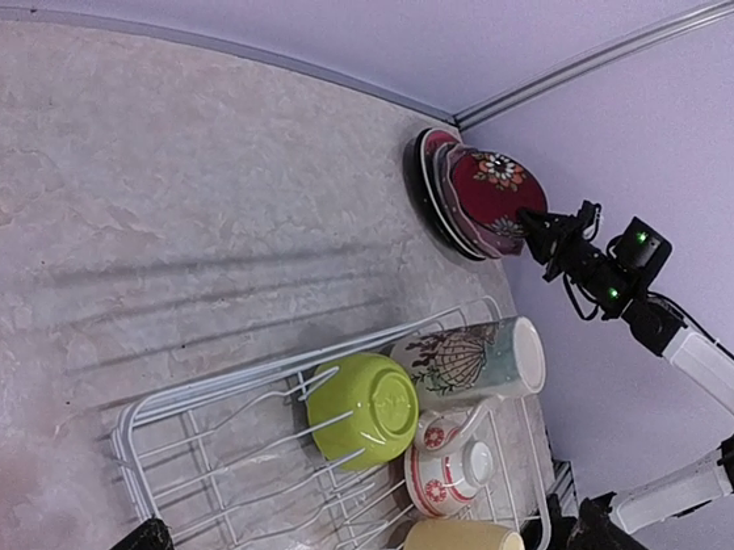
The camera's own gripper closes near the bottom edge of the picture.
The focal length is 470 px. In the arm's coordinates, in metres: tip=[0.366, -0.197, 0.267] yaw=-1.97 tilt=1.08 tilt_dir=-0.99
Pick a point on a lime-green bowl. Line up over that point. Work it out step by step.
Lime-green bowl: at (370, 386)
Going straight down, the gripper lands at: (94, 492)
Offset right in the image: about 0.197 m
Offset up in the image: about 0.096 m
Image right, in the arm's axes = (cos(yaw), sin(yaw)) = (cos(-1.97), sin(-1.97)) = (-0.389, -0.921)
Image up, in the arm's axes = (-sin(yaw), cos(yaw)) = (0.921, -0.389)
Move = offset right * image right + offset up * image up = 0.197 * (-0.389, -0.921) + 0.096 * (0.921, -0.389) = (0.012, -0.219) m
New position = tip + move = (0.366, -0.197) + (0.012, -0.219) = (0.378, -0.416) m
Length of the move = sqrt(0.012^2 + (-0.219)^2) = 0.219 m
Already lined up (within 0.02 m)? 0.219 >= 0.02, so no
